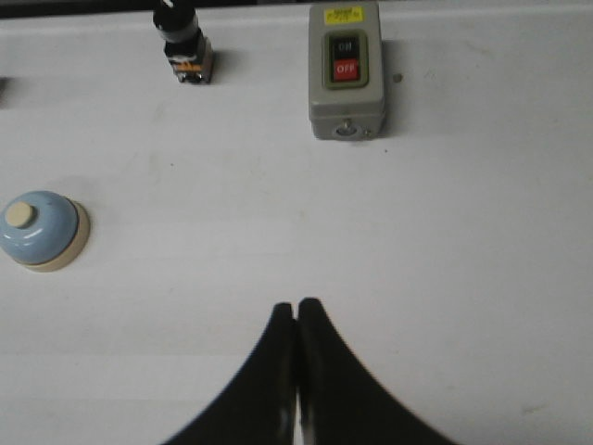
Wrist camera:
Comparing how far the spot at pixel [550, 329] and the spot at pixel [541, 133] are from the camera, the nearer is the spot at pixel [550, 329].
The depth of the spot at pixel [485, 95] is 39.4 centimeters.
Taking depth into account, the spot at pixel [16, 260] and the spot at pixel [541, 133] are 42.8 centimeters apart.
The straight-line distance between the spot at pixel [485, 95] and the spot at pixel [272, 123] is 18.4 centimeters.
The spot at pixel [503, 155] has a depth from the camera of 36.9 centimeters.
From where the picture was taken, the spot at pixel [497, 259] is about 33.4 centimeters away.
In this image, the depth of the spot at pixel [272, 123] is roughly 40.3 centimeters.
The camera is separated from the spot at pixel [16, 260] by 35.6 centimeters.
